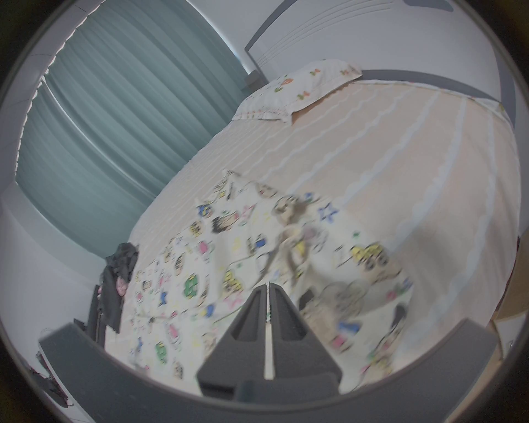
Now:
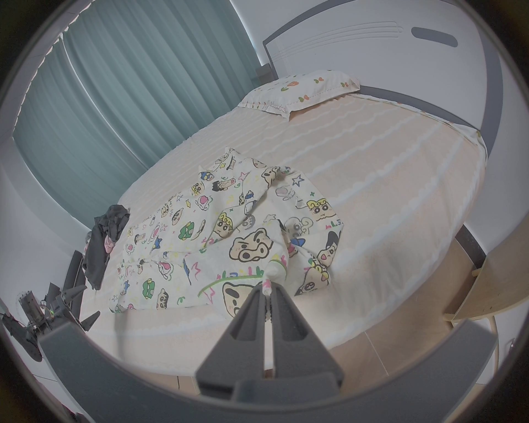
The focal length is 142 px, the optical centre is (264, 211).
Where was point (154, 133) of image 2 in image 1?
[155, 162]
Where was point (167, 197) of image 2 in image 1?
[168, 237]
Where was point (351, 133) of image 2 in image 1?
[378, 127]
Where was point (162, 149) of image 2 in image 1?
[166, 175]
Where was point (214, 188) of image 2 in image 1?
[215, 229]
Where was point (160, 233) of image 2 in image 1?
[165, 284]
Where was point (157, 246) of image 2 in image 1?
[163, 301]
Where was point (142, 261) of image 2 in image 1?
[150, 320]
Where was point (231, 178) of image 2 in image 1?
[234, 212]
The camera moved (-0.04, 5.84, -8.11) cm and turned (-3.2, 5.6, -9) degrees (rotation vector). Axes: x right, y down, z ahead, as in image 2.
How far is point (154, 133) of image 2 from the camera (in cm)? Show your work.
Match in image 1: (155, 162)
Lens distortion: too large to triangulate
Depth by eye: about 113.8 cm
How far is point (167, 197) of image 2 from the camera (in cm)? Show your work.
Match in image 1: (168, 237)
Lens distortion: too large to triangulate
Depth by eye: about 46.1 cm
